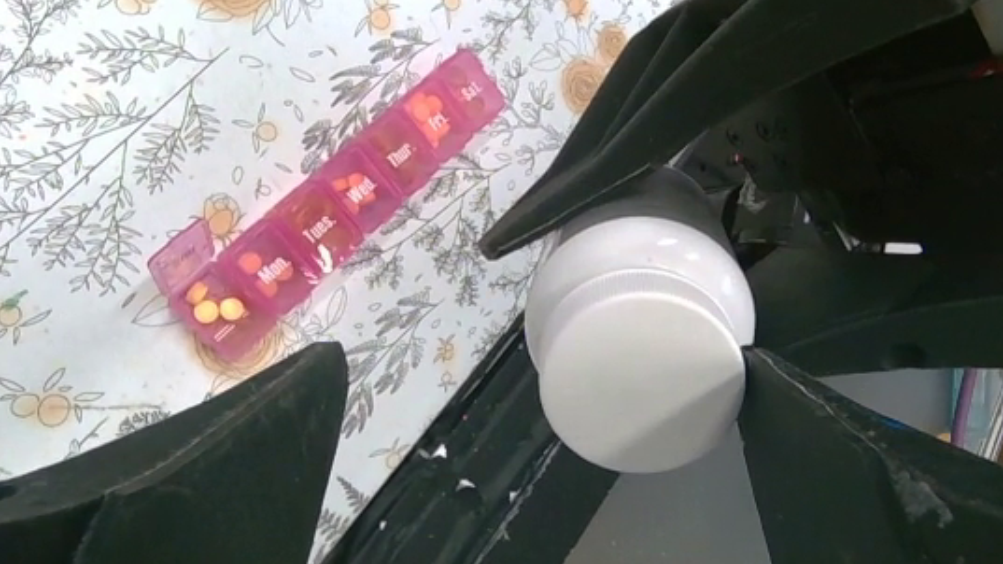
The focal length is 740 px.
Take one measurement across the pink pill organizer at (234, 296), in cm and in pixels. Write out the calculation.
Actual size ~ 19.7 cm
Edges: (181, 320), (473, 56)
Size in pixels = sqrt((473 - 181)**2 + (320 - 56)**2) = 394 px
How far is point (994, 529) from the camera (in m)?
0.064
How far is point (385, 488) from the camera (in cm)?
38.7
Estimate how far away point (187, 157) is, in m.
0.329
